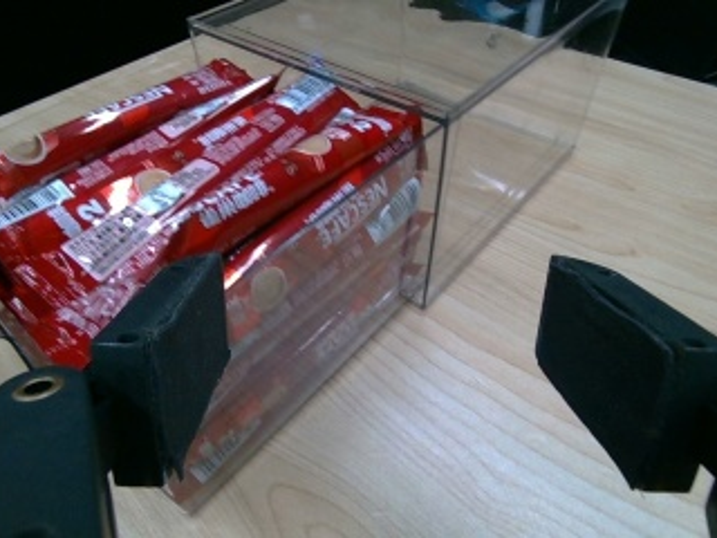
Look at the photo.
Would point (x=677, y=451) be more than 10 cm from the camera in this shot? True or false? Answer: False.
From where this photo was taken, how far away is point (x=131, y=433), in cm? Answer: Approx. 6.8 cm.
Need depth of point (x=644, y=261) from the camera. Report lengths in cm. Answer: Approx. 27.7 cm.
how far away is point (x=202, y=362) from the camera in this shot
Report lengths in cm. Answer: Approx. 8.5 cm.
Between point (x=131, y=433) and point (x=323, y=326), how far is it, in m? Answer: Approx. 0.126 m.
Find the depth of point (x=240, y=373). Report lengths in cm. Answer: Approx. 16.4 cm.
